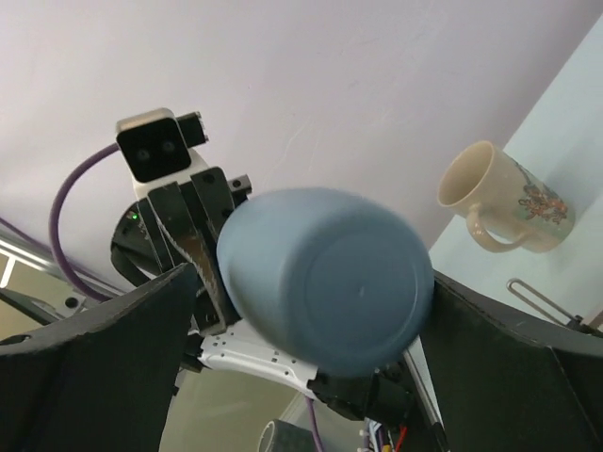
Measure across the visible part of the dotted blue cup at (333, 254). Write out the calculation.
Physical size: about 5.2 cm
Opposite edges: (286, 351), (361, 198)
Size in pixels = sqrt((361 - 286)^2 + (351 - 198)^2) = 170 px
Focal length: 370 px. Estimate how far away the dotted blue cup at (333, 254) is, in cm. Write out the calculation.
Distance from the camera = focal length * physical size / size in pixels = 370 * 5.2 / 170 = 11.3 cm
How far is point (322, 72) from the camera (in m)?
0.67
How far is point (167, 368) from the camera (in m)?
0.12
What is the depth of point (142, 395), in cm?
10.0
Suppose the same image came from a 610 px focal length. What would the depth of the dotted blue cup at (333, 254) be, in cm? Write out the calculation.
Distance from the camera = focal length * physical size / size in pixels = 610 * 5.2 / 170 = 18.7 cm
